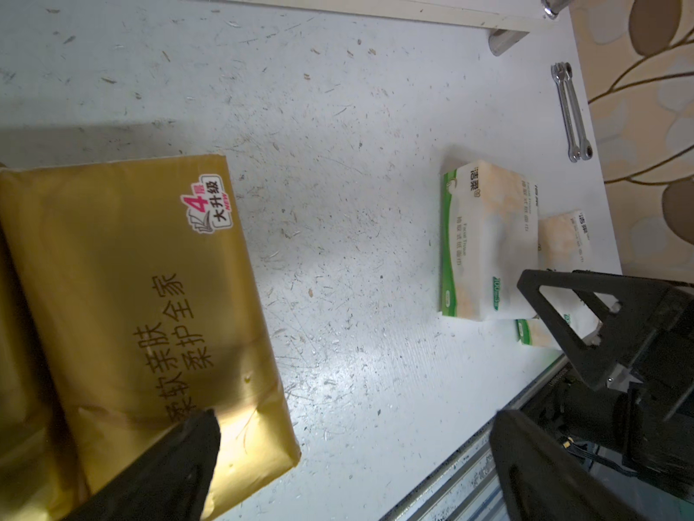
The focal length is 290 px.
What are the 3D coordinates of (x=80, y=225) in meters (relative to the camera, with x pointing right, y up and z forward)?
(-0.102, 0.013, 0.115)

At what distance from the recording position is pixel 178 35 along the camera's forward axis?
0.654 feet

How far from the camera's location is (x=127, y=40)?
186mm

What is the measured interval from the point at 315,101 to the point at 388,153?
7.8cm

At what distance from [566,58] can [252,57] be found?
48.4cm

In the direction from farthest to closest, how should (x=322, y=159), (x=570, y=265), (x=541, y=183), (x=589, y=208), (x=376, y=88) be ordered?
1. (x=589, y=208)
2. (x=541, y=183)
3. (x=570, y=265)
4. (x=376, y=88)
5. (x=322, y=159)

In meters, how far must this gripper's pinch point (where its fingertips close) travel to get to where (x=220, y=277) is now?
0.08

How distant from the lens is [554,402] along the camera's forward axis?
1.147ft

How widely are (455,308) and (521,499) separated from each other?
196 millimetres

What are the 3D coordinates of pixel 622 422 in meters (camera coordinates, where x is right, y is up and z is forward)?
(0.287, -0.158, 0.293)

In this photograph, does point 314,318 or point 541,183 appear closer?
point 314,318

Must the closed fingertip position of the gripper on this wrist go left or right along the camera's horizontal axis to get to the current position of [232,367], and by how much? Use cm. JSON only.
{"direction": "left", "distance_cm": 5.4}

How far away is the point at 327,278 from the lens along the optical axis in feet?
0.78

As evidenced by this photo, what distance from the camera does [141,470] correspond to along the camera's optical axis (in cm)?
6.9

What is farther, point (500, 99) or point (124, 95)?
point (500, 99)

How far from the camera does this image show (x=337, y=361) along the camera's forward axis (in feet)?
0.78

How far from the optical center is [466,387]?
0.30 m

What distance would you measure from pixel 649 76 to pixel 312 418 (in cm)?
66.9

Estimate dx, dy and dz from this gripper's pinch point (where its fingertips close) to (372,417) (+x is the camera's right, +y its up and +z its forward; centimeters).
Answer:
(1.9, -7.5, 15.3)

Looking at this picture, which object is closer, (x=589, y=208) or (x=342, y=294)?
(x=342, y=294)

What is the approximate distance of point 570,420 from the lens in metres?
0.34

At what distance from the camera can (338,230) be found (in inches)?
9.63

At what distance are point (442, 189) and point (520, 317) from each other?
0.14 metres

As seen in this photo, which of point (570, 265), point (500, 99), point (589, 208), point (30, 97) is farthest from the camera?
point (589, 208)

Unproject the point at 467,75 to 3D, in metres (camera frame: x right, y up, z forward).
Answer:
(0.139, 0.199, 0.329)

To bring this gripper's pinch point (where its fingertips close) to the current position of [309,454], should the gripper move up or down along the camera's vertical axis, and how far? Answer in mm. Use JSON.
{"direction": "down", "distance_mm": 88}

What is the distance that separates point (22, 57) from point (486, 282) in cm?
33.4
